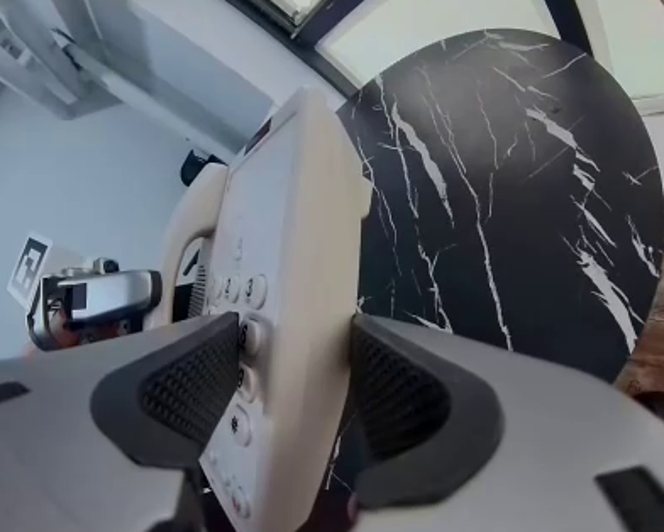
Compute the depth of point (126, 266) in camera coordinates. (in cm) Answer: I'd estimate 155.1 cm.
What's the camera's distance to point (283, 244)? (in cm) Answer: Point (283, 244) sits about 10.7 cm away.
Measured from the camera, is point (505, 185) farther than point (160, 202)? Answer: No
